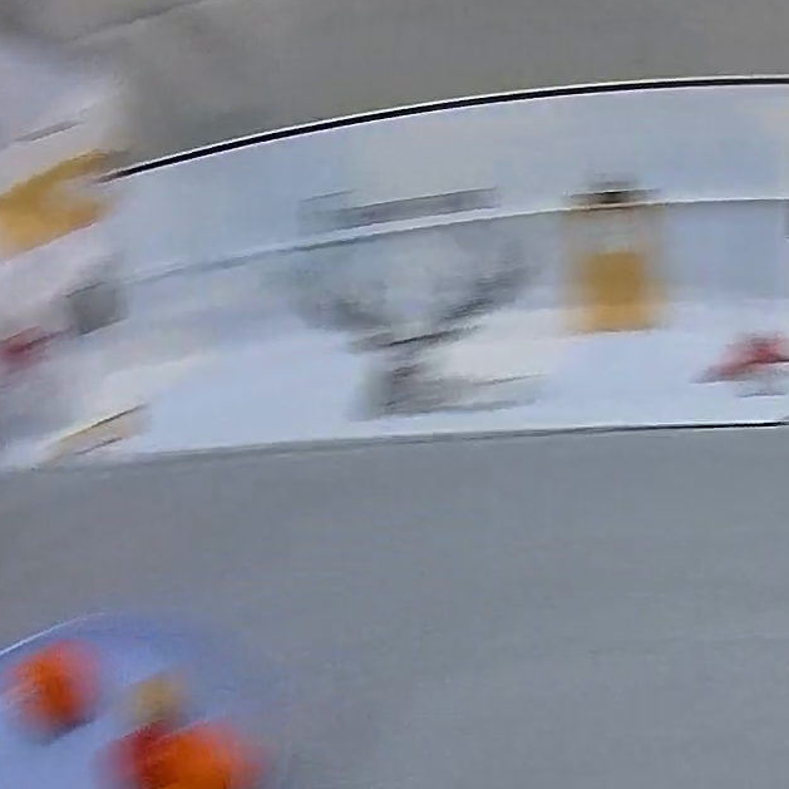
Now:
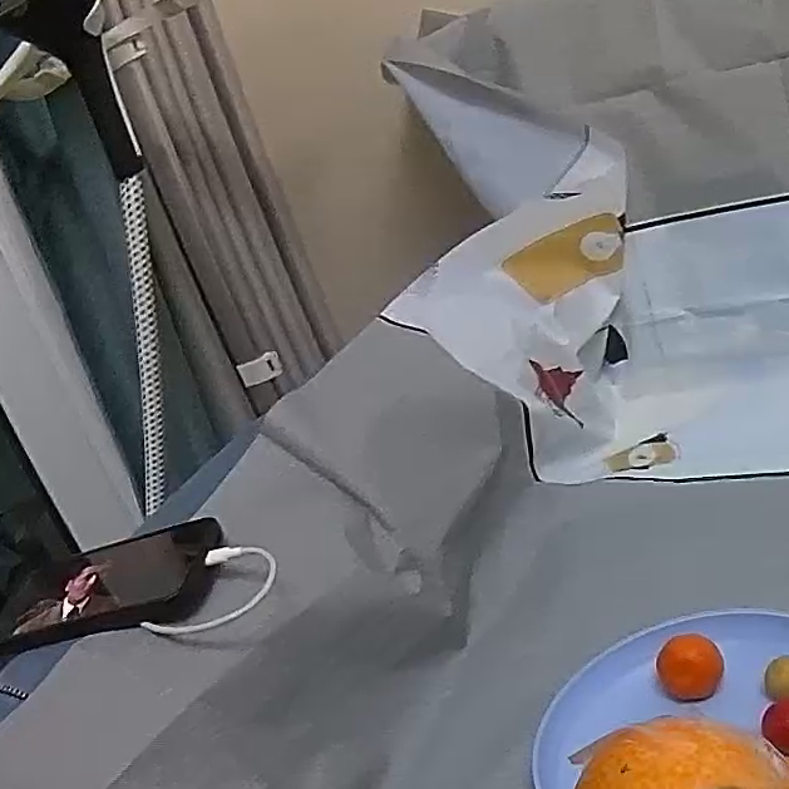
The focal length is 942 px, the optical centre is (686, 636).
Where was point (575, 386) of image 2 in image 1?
[40, 355]
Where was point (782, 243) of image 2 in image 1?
[292, 185]
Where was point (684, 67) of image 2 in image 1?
out of view
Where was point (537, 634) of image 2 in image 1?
out of view
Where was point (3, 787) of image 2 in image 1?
out of view
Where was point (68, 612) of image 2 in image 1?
out of view
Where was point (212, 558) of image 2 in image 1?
out of view
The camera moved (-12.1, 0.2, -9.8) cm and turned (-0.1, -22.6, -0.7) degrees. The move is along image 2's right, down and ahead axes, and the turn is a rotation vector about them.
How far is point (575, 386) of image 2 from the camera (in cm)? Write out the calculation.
In image 1: (40, 355)
Lens distortion: too large to triangulate
Estimated depth ≈ 79.6 cm
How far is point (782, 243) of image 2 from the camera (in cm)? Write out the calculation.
In image 1: (292, 185)
Lens distortion: too large to triangulate
Estimated depth ≈ 75.1 cm
